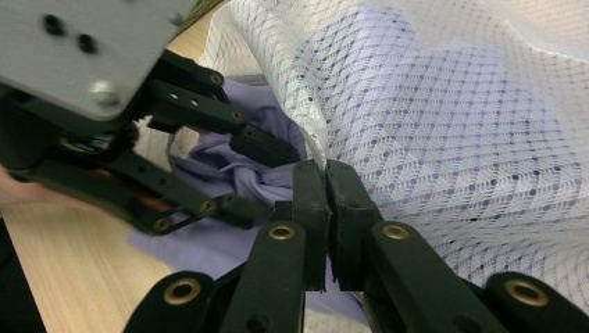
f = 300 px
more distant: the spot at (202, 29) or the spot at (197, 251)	the spot at (202, 29)
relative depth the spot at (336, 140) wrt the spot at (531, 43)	-45 millimetres
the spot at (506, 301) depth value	52 millimetres
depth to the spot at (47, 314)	194 millimetres
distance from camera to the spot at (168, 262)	191 millimetres
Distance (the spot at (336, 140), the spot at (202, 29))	204 millimetres
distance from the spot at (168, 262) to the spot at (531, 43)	274 millimetres
